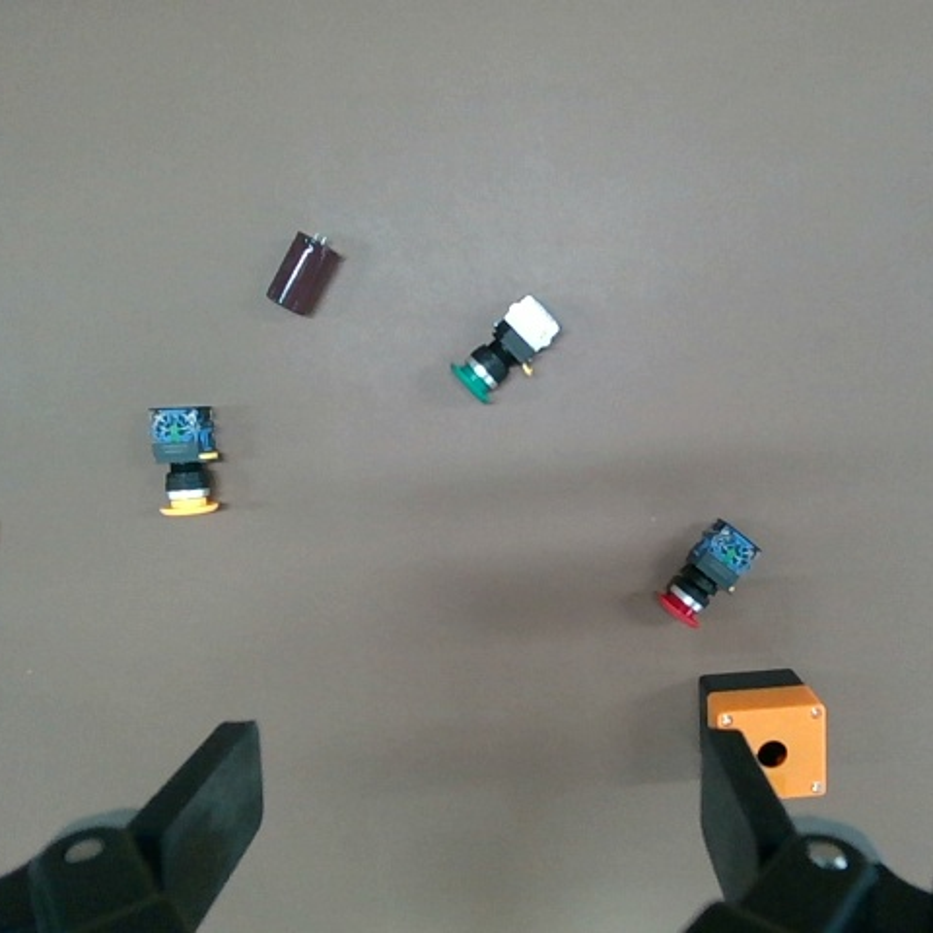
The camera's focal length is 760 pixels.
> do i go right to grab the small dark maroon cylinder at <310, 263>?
Nope.
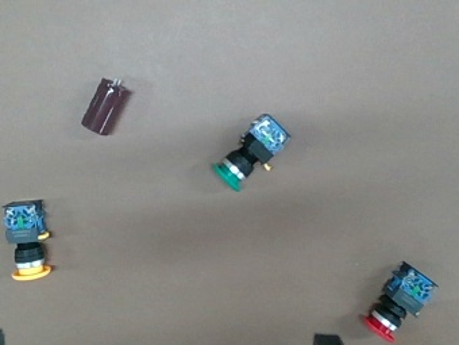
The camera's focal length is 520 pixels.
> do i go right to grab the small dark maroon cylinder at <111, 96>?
Nope.
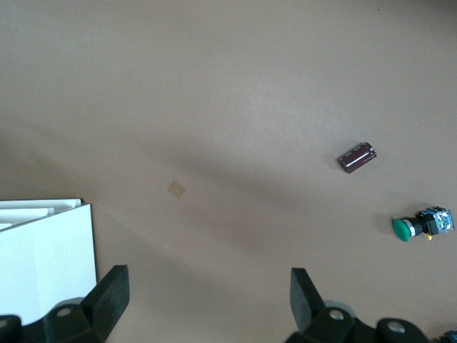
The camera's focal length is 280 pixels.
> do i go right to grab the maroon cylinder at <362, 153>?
Yep.
